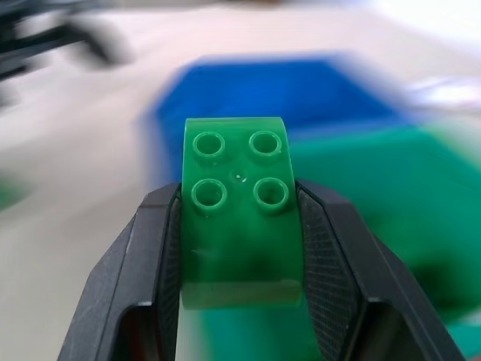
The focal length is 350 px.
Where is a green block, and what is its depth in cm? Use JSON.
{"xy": [240, 220], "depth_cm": 8.7}
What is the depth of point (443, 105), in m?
0.403
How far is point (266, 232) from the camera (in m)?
0.086
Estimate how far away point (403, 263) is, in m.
0.062
